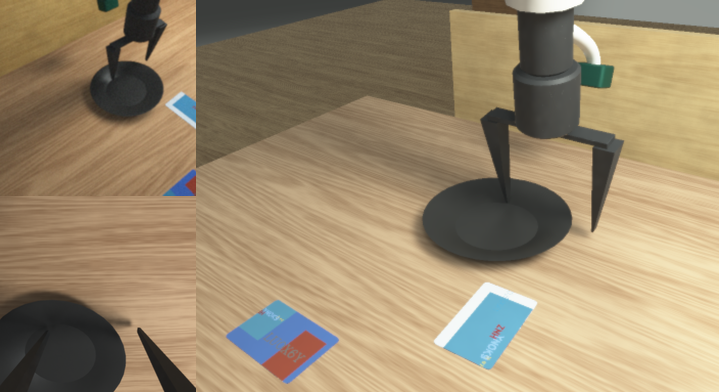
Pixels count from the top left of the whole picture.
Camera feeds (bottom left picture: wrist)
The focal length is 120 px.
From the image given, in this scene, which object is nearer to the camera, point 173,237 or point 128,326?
point 173,237

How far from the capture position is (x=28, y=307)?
0.12 m

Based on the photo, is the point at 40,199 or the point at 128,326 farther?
the point at 128,326

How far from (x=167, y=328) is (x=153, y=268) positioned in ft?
0.26

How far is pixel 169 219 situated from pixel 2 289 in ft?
0.62

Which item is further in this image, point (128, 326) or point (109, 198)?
point (128, 326)

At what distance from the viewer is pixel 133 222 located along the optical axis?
11.7 cm

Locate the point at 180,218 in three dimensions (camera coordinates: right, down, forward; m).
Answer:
(0.080, -0.074, 0.118)

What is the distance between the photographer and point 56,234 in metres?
0.12

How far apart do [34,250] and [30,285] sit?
3.7 cm

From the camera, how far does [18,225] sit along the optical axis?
0.11 metres

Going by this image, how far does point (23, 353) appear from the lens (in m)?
0.15

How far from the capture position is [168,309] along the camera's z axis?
14.3 centimetres

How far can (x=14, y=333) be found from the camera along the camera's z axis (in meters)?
0.13

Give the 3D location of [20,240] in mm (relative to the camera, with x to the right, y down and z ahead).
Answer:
(-78, -53, 116)

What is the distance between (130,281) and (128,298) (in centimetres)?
2.1

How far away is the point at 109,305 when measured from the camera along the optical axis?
0.456ft
